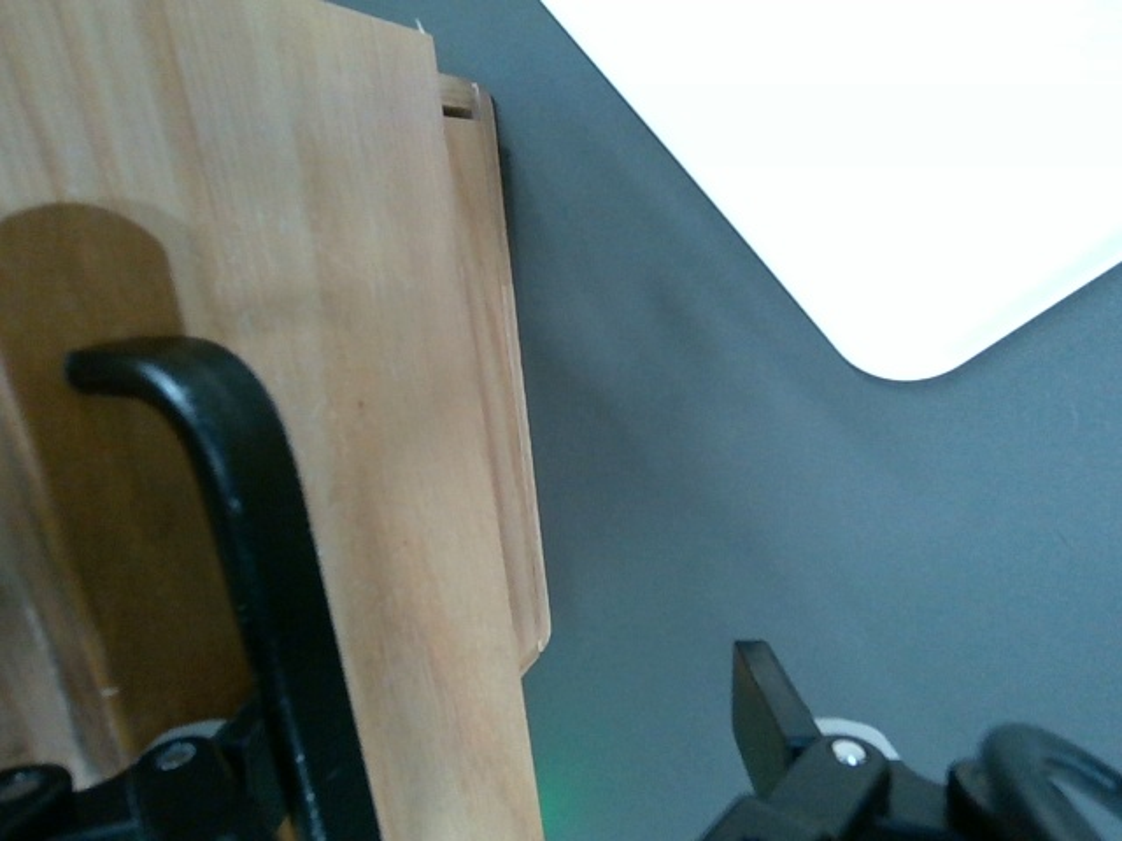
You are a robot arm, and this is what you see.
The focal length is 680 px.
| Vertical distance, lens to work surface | 13.0 inches. |
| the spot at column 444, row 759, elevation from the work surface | 8.4 inches. |
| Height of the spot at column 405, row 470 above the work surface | 8.0 inches. |
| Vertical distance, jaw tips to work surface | 8.7 inches. |
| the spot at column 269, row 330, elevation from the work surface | 9.2 inches. |
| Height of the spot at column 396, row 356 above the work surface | 7.8 inches. |
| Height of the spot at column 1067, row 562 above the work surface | 0.0 inches. |
